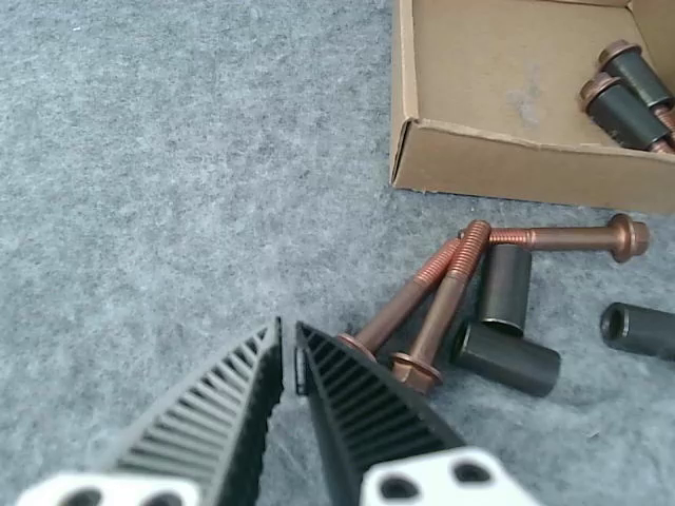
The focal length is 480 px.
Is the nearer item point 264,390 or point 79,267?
point 264,390

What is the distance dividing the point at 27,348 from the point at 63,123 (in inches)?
4.52

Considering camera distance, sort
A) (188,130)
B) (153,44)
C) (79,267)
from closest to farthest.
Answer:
(79,267)
(188,130)
(153,44)

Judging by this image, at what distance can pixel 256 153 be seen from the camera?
0.219 metres

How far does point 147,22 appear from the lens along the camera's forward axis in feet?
0.885

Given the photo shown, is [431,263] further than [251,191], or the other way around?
[251,191]

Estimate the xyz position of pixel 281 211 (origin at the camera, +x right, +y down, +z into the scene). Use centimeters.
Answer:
(-2.4, -1.9, 20.2)

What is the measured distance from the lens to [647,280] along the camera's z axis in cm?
18.2

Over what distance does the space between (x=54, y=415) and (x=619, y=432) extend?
0.190 m

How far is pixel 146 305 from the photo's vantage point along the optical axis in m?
0.183

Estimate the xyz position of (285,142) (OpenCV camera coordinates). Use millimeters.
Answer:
(-24, -53, 221)

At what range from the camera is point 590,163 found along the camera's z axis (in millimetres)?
177

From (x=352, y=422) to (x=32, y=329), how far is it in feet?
0.483

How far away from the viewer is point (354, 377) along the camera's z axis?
0.105 metres

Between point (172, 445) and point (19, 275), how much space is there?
0.146 metres

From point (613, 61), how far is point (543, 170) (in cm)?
8.8

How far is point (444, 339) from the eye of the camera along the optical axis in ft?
0.572

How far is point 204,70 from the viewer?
248 mm

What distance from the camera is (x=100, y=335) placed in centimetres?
17.7

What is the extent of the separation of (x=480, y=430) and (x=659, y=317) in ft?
0.242

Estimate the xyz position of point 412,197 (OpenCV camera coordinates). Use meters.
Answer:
(0.033, -0.025, 0.204)

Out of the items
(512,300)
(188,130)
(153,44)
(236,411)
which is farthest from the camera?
(153,44)

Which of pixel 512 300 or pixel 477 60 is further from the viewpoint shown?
pixel 477 60
